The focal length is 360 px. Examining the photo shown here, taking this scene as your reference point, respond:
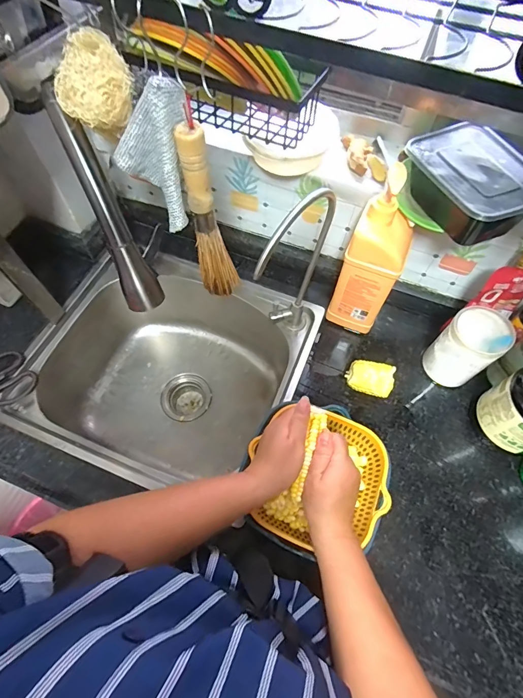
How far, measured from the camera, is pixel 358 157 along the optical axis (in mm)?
531

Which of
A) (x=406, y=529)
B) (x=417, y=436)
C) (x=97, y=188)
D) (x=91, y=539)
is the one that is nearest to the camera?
(x=91, y=539)

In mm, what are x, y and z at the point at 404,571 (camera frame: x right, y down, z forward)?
(194, 300, 488)

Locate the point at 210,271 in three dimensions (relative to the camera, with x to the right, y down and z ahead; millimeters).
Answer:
(-73, -111, 514)

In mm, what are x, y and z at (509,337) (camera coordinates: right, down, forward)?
(362, -17, 527)

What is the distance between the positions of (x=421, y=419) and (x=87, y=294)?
2.126 ft

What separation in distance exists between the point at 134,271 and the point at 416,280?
47.7 centimetres

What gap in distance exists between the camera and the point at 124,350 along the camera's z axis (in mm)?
839

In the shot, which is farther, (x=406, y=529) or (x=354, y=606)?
(x=406, y=529)

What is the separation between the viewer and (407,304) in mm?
678

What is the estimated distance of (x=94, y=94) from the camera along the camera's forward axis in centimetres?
35.2

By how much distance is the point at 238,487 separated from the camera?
1.252 feet

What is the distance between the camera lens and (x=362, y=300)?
1.928 feet

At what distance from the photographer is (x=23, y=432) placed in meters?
0.563

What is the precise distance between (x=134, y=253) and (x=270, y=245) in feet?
0.567

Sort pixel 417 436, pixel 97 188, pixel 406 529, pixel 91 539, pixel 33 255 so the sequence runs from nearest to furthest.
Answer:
pixel 91 539 → pixel 97 188 → pixel 406 529 → pixel 417 436 → pixel 33 255

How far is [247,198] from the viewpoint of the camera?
639 millimetres

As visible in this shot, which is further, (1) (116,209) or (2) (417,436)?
(2) (417,436)

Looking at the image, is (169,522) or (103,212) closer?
(169,522)

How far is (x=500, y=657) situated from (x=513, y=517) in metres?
0.171

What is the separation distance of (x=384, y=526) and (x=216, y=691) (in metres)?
0.377

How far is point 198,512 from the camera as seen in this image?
36.0 centimetres

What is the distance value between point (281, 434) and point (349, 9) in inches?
15.68
